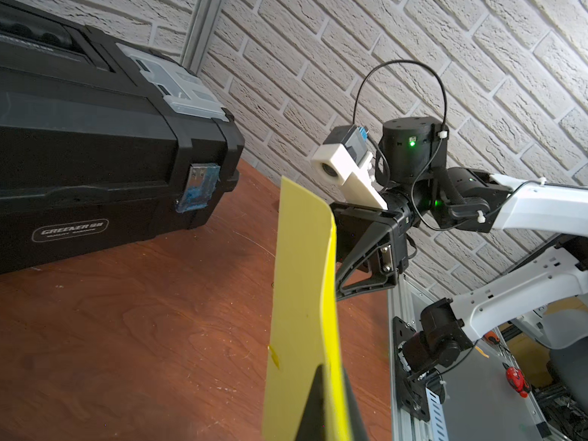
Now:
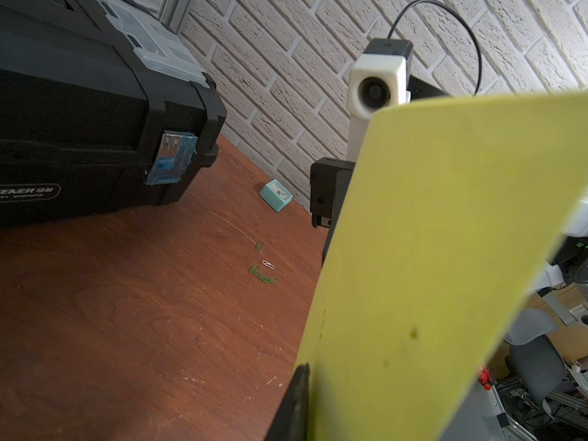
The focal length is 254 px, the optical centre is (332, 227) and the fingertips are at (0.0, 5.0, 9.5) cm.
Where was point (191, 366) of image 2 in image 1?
[224, 377]
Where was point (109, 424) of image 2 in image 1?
[156, 429]
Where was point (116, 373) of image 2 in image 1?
[160, 383]
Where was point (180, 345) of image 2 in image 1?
[213, 357]
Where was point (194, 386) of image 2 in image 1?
[227, 394]
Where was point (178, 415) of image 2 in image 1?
[214, 422]
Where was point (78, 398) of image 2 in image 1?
[129, 406]
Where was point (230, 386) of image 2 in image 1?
[259, 394]
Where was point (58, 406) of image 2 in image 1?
[113, 413]
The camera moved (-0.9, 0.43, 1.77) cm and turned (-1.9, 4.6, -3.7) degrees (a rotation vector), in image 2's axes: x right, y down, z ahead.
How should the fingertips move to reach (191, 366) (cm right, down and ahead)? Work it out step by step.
Same point in image 1: (224, 377)
Lens distortion: small
Corrected for the turn = (224, 377) rotated by (1.9, -4.6, 3.7) degrees = (192, 363)
Parallax in y = 363 - 366 = -3 px, too small to triangulate
Estimated depth ~ 28.2 cm
Right of the camera ~ -15.6 cm
Down from the camera ~ 14.5 cm
Offset = (right, down, depth) - fingertips = (-15.6, 14.5, 28.2) - (0.0, 5.0, 9.5) = (-15.6, 9.5, 18.7) cm
Would closing now pinch that exact spot? no
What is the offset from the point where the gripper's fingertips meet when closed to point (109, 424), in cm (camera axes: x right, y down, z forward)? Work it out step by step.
Same point in image 1: (156, 429)
Lens distortion: small
Corrected for the turn = (156, 429) rotated by (1.9, -4.6, 3.7) degrees = (116, 415)
Parallax in y = 415 - 424 = -9 px, too small to triangulate
Estimated depth ~ 21.5 cm
Right of the camera ~ -18.9 cm
Down from the camera ~ 15.7 cm
Offset = (right, down, depth) - fingertips = (-18.9, 15.7, 21.5) - (0.0, 5.0, 9.5) = (-18.9, 10.7, 12.0) cm
Would closing now pinch that exact spot? no
